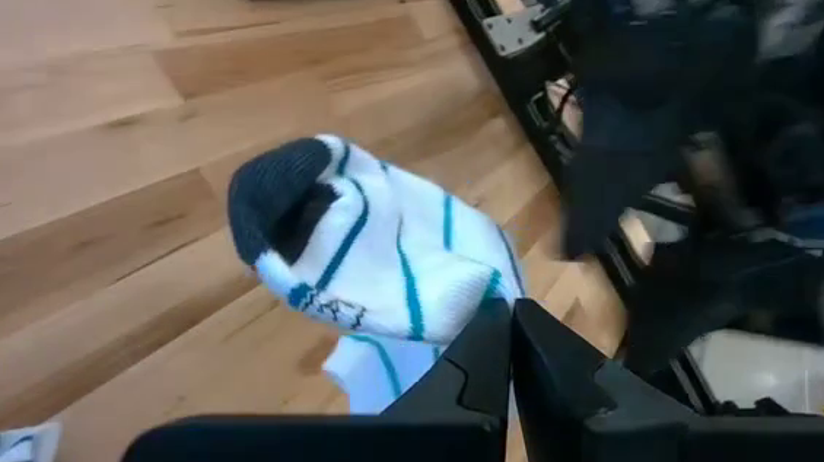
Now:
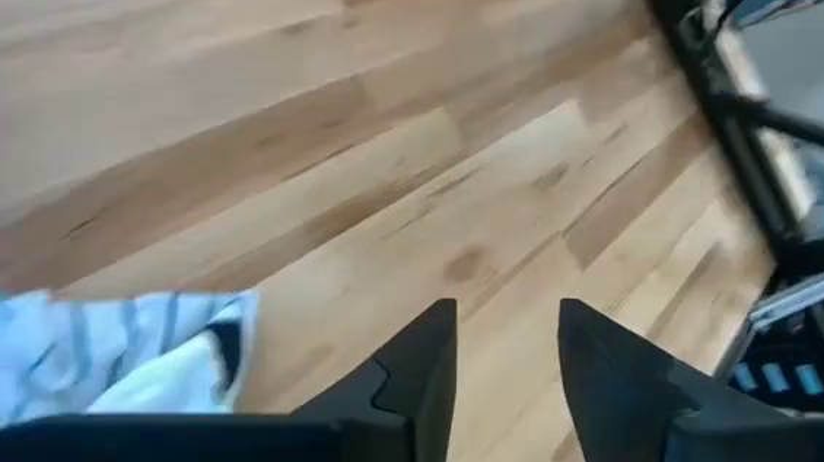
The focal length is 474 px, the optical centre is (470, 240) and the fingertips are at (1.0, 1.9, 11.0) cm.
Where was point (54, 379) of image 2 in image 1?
out of view
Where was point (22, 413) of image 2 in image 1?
out of view
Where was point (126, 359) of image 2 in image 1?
out of view
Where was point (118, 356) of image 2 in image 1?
out of view
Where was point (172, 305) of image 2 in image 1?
out of view
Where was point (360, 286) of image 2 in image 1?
[200, 391]
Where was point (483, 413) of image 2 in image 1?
out of view
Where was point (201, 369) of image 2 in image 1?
out of view
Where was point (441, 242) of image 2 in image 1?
[294, 333]
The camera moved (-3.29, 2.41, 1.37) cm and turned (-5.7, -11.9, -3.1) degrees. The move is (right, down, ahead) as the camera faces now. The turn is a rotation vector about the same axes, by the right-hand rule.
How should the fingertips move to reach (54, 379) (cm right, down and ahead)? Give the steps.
In image 1: out of view, so can't triangulate
Estimated depth ≈ 19.7 cm
Right of the camera ≈ -17.5 cm
Down from the camera ≈ 5.9 cm
Offset = (right, down, depth) - fingertips = (-17.5, 5.9, 19.7) - (1.0, 1.9, 11.0) = (-18.5, 4.0, 8.7) cm
Would closing now pinch that exact spot? no
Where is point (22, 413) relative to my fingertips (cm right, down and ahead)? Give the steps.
In image 1: out of view, so can't triangulate
Estimated depth ≈ 18.8 cm
Right of the camera ≈ -18.0 cm
Down from the camera ≈ 6.9 cm
Offset = (right, down, depth) - fingertips = (-18.0, 6.9, 18.8) - (1.0, 1.9, 11.0) = (-19.0, 5.0, 7.8) cm
Would closing now pinch that exact spot? no
